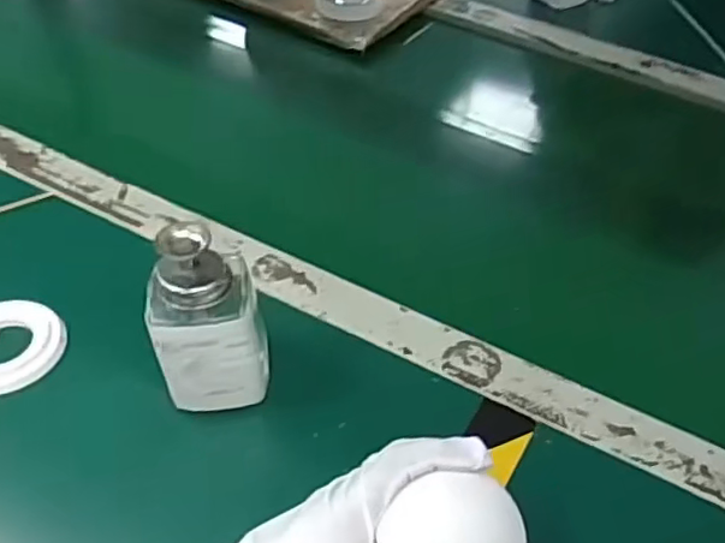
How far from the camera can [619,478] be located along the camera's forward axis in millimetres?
407

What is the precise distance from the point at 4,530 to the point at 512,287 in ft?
3.943

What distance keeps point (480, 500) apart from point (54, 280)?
525mm

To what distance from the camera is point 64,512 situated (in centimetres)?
73.2

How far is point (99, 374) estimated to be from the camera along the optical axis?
724 mm

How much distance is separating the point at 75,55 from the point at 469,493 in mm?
1266

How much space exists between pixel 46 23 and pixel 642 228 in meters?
1.175

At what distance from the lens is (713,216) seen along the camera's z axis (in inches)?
52.16

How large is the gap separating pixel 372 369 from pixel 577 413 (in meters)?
0.145

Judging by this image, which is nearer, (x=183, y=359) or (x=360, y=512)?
(x=360, y=512)

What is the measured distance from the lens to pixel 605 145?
1.372 meters

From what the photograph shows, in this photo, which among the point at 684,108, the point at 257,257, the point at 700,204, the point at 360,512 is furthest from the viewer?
the point at 700,204

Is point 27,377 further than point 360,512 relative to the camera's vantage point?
Yes

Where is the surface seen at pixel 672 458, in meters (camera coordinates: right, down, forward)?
(0.196, 0.118, 0.419)

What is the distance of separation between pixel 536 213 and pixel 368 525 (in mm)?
1361

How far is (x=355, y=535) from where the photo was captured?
0.325m

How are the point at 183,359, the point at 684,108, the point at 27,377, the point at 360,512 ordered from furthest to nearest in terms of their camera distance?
the point at 684,108
the point at 27,377
the point at 183,359
the point at 360,512

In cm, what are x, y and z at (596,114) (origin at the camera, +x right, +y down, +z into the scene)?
(46.2, -30.4, 137.5)

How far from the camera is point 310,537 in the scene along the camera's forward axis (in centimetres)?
33.2

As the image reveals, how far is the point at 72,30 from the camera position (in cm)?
137.5

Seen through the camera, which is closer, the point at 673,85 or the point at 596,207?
the point at 673,85

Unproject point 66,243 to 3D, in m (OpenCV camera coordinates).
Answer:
(-0.273, -0.023, 0.714)

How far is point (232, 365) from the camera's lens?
1.397 feet
